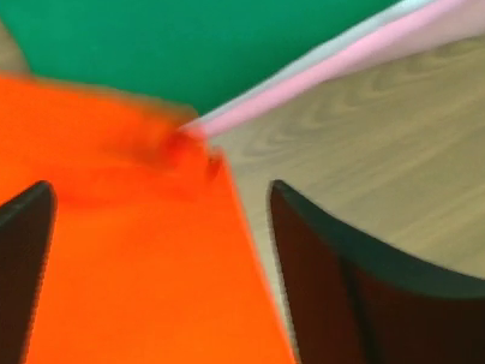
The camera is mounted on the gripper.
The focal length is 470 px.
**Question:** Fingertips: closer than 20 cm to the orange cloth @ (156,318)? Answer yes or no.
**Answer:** yes

